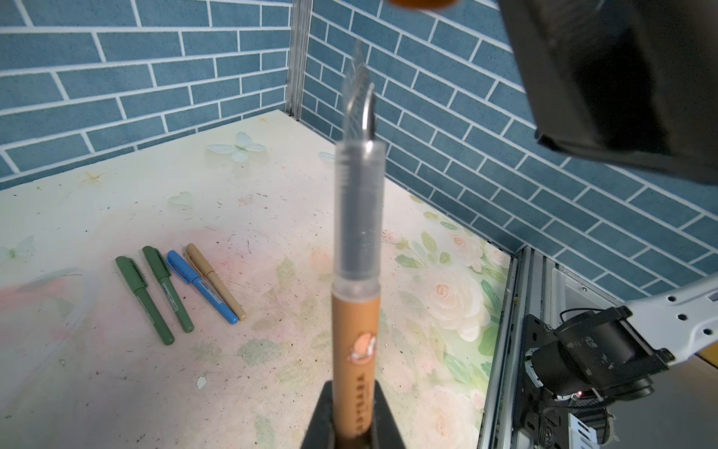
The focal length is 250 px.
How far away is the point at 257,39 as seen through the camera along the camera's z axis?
22.09 inches

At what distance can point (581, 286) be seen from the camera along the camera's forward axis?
569 mm

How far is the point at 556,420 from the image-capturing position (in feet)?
1.13

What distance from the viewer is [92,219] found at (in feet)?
1.20

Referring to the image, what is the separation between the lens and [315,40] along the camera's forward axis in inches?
24.88

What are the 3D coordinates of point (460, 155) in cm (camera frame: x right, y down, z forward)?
(25.9, -19.6, 58.7)

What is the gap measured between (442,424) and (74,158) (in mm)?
668

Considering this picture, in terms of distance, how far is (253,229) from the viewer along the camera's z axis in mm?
429

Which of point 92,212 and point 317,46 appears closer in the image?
point 92,212

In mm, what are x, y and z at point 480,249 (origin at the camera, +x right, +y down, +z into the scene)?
(291, 8, 558)

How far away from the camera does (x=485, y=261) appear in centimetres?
53.7

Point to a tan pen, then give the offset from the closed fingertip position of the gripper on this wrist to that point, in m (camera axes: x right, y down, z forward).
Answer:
(355, 338), offset (0.002, -0.030, -0.033)

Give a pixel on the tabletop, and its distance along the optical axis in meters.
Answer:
[272, 186], 0.507 meters

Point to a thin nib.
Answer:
(365, 116)

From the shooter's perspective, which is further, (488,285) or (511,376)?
(488,285)

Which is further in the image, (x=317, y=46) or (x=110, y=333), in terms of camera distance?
(x=317, y=46)

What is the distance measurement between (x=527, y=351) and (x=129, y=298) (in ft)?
1.90

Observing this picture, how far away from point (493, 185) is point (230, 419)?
24.97 inches

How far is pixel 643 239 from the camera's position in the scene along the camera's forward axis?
1.608 feet

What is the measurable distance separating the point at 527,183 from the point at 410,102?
0.31 meters
